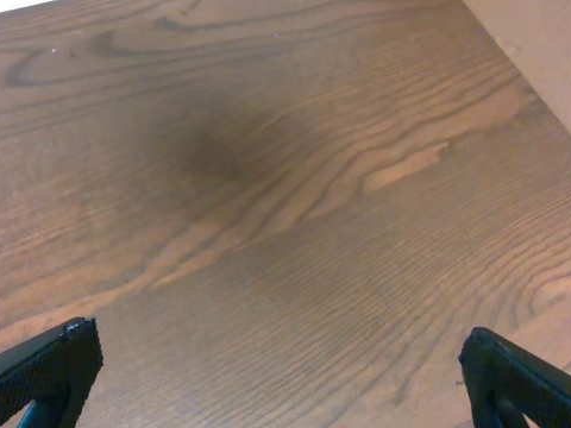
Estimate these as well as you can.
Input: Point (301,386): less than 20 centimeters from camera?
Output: No
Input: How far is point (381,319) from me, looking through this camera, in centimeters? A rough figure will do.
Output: 35 centimeters
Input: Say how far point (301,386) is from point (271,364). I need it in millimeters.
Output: 31 millimeters
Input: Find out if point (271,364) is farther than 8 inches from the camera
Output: Yes
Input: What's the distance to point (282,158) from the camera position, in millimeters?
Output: 396 millimeters
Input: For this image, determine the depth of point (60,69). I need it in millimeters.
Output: 395 millimeters
